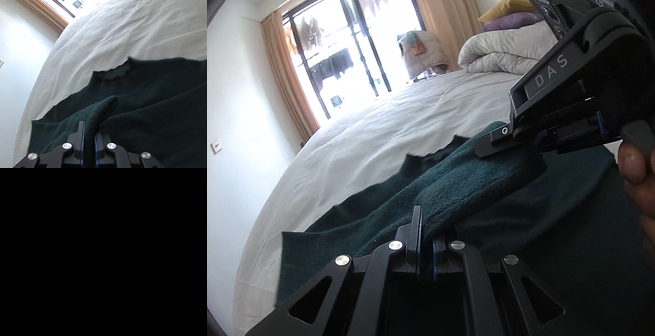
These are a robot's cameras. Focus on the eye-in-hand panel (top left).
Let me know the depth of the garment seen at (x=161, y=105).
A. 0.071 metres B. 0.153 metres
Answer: B.
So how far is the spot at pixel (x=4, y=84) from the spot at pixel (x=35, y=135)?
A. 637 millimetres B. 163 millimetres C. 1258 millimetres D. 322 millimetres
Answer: C.
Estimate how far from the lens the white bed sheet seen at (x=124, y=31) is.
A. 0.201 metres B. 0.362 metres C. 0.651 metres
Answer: B.
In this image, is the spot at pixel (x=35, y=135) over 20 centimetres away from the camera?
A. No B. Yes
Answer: B.
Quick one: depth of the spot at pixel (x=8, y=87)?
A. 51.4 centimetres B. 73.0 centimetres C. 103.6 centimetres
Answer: C.
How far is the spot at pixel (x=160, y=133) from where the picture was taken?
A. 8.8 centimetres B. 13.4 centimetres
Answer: B.
